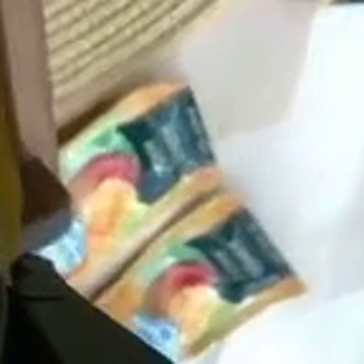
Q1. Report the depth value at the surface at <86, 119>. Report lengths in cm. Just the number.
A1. 25.4

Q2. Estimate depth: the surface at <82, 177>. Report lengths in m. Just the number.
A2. 0.262

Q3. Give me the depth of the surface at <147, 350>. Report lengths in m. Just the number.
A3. 0.082

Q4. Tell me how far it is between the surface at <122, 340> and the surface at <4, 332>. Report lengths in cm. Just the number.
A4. 1.2

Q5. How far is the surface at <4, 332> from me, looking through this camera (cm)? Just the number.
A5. 8.4

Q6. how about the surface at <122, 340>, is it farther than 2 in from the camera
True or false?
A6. True

